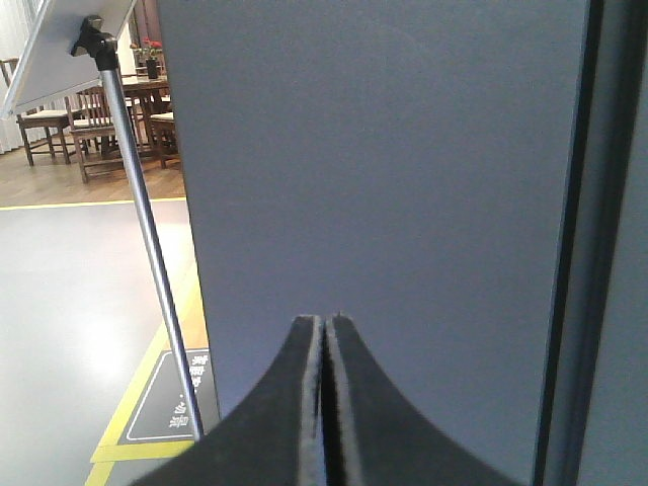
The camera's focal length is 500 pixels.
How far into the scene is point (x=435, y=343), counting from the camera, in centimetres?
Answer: 55.2 centimetres
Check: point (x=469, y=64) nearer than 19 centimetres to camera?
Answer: no
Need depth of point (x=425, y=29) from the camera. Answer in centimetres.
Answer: 43.6 centimetres
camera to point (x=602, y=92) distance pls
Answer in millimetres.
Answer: 444 millimetres
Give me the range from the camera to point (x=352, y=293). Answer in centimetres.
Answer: 53.1 centimetres
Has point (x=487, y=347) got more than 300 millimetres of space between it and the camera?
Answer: yes
